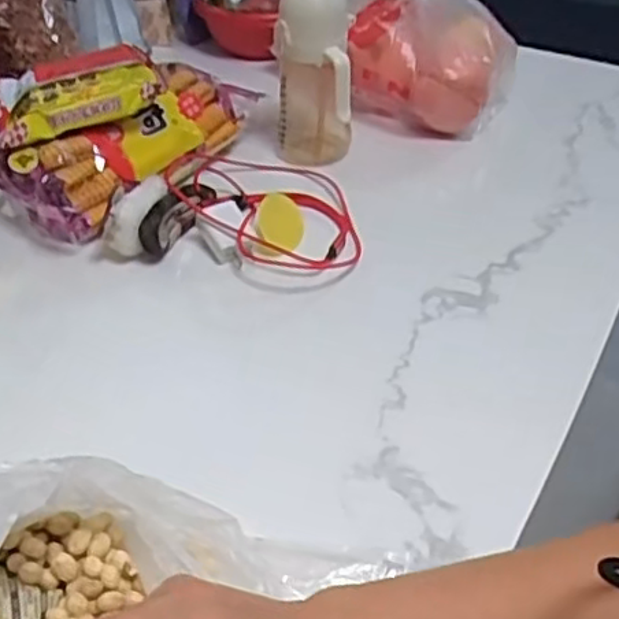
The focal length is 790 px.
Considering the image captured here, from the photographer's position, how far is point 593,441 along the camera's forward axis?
2.887 feet

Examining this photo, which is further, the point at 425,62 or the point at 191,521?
the point at 425,62

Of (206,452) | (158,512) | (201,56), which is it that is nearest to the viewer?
(158,512)

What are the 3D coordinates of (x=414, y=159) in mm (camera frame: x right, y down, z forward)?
(113, -163, 861)

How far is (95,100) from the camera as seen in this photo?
0.69 m

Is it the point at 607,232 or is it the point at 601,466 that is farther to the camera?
the point at 601,466

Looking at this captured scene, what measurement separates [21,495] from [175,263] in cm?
34.9

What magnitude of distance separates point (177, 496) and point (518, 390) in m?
0.26

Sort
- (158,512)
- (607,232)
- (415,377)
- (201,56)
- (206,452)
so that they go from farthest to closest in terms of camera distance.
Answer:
(201,56) → (607,232) → (206,452) → (415,377) → (158,512)

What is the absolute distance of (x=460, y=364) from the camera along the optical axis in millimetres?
583

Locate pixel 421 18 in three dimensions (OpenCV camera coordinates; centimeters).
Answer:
(11.3, -29.7, 81.0)

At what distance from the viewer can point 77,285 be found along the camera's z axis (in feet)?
2.18

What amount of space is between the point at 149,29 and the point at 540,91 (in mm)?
509

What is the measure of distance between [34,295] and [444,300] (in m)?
0.34

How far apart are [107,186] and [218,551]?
0.38m

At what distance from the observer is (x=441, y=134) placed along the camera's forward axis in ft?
2.75

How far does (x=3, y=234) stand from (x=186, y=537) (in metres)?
0.40

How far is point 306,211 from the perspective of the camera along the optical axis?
0.74 meters

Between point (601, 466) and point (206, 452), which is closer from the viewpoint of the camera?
point (206, 452)

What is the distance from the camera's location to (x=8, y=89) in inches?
29.52

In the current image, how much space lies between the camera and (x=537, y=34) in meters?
2.46

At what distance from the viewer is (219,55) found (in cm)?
102.7

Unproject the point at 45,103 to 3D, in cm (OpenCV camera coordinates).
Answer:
(-23.3, -18.2, 68.5)
